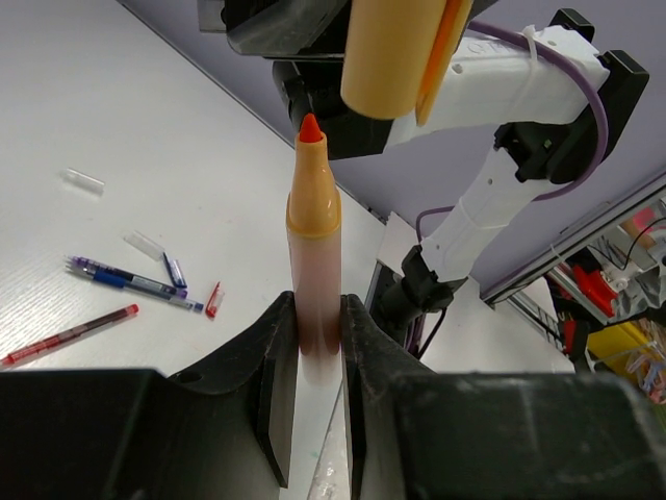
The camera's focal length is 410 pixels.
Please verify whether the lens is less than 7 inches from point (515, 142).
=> no
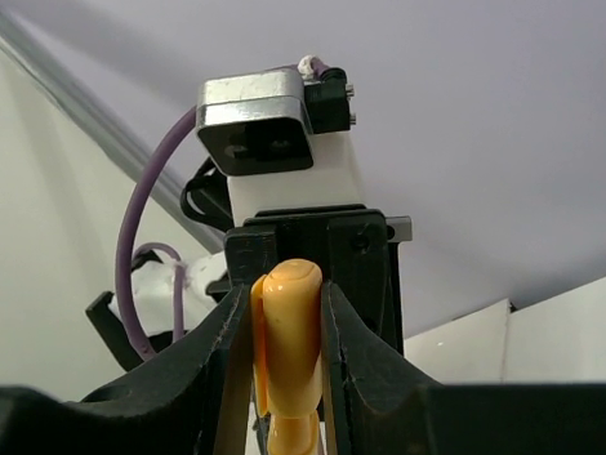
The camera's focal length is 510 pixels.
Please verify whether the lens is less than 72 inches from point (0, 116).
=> yes
